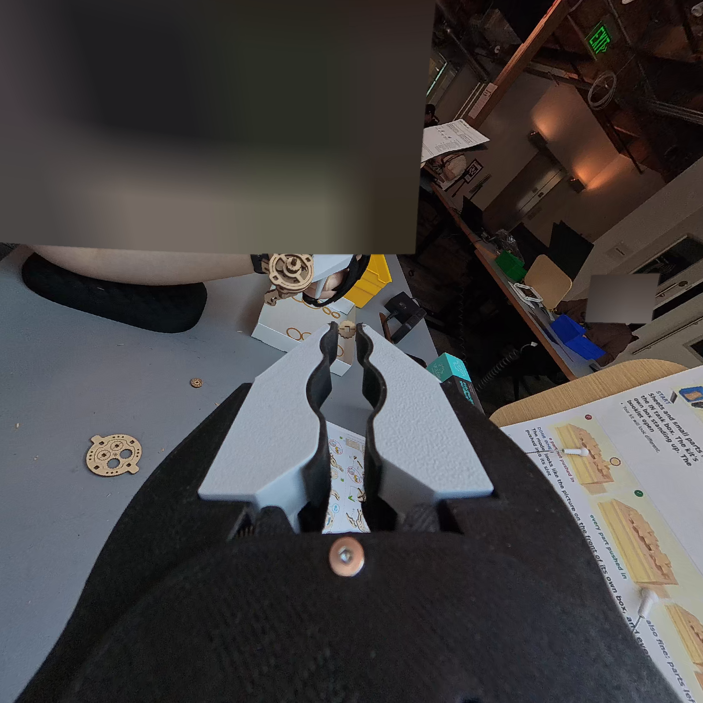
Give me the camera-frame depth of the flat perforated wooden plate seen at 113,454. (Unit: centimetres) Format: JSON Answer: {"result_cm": 28.0}
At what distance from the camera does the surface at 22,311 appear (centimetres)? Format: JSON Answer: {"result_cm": 31.4}
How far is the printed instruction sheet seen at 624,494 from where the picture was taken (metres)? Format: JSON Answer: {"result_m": 0.306}
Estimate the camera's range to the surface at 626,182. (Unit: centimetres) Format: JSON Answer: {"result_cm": 490.6}
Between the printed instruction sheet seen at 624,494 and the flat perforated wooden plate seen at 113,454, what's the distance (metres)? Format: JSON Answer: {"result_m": 0.512}
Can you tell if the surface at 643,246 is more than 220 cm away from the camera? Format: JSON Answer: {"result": true}
